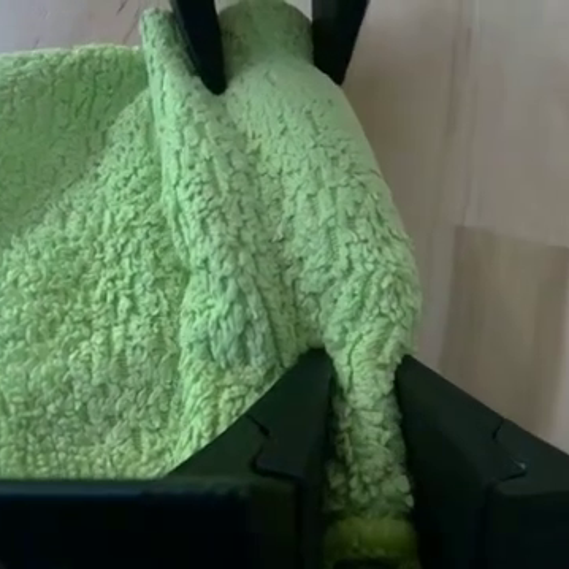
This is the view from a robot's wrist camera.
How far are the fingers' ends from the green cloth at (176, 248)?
0.057 meters
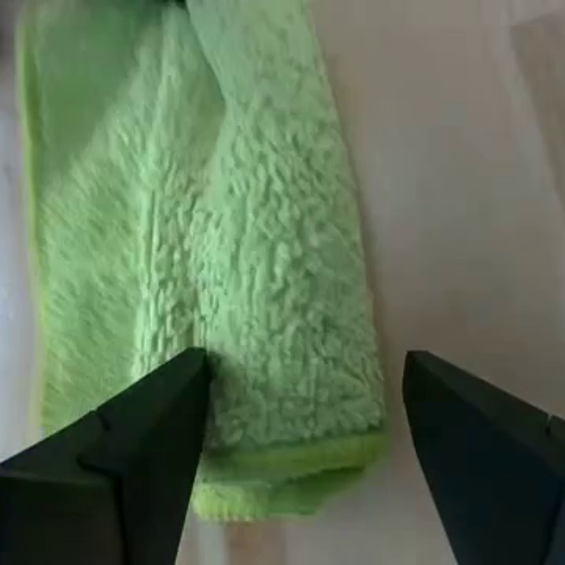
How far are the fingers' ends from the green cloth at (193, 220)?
0.046 meters
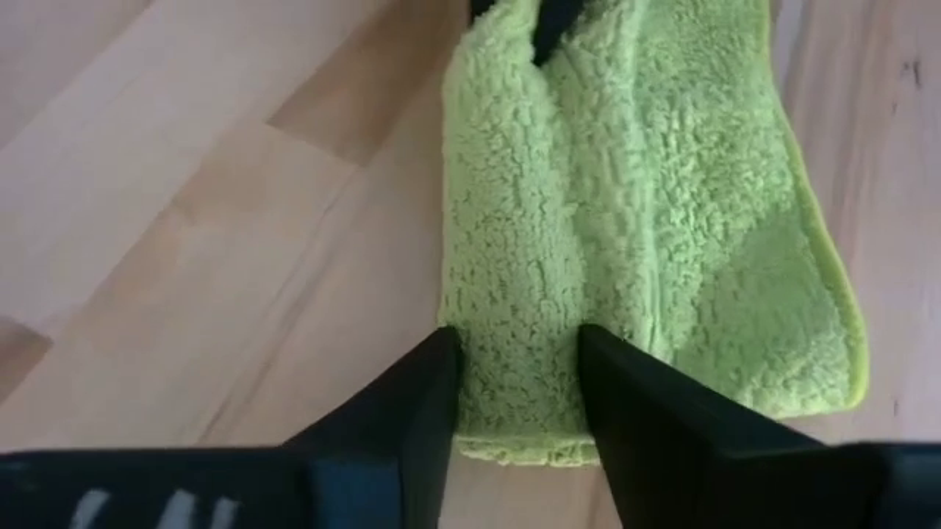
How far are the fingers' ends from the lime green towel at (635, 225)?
0.039 meters
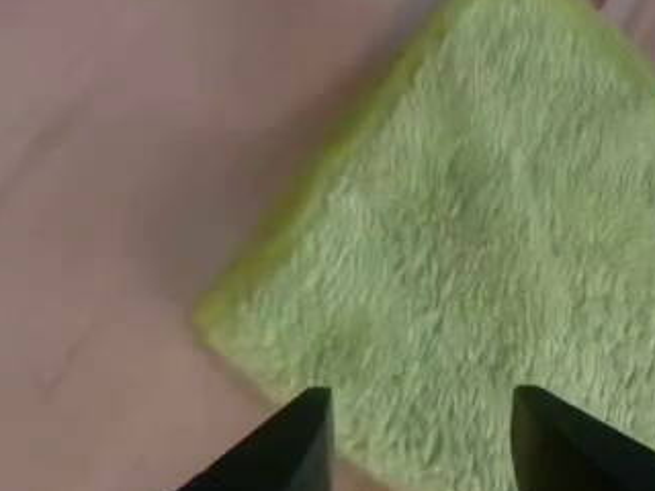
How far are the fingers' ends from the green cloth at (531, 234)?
0.093 meters
